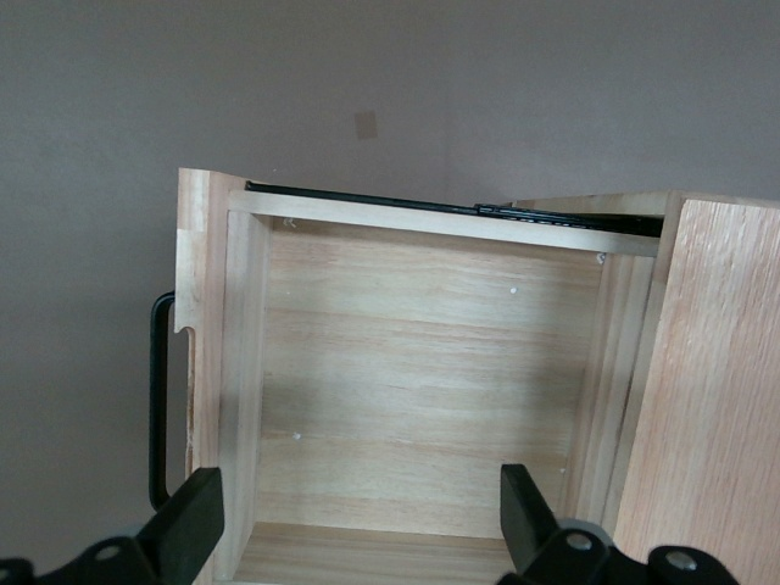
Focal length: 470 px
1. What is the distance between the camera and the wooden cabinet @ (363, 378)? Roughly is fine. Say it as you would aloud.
Three hundred eighty millimetres.
